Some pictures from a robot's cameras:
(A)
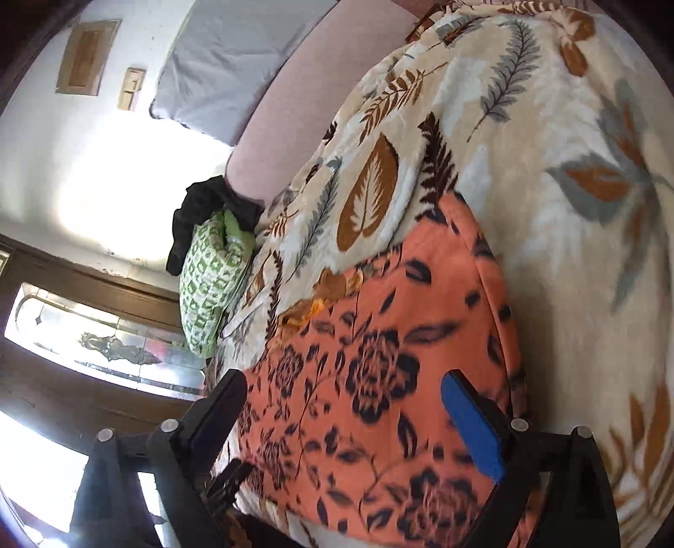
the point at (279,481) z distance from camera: 259 millimetres.
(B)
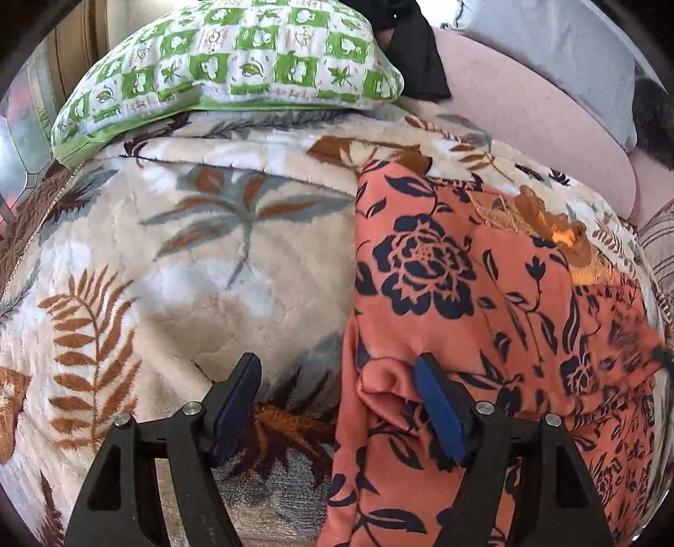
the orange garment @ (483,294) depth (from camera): 141 millimetres.
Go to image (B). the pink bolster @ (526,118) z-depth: 283 millimetres.
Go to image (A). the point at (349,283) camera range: 285 millimetres.
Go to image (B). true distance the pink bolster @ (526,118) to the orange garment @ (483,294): 414 millimetres.
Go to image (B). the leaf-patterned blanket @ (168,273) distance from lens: 151 millimetres.
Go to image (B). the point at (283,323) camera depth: 146 millimetres.
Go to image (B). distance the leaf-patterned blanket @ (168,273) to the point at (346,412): 144 millimetres.
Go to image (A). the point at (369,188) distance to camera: 336 millimetres.
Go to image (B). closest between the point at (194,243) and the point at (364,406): The point at (364,406).
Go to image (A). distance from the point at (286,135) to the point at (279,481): 653 millimetres.
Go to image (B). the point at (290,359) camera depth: 136 millimetres.
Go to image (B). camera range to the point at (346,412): 115 millimetres.
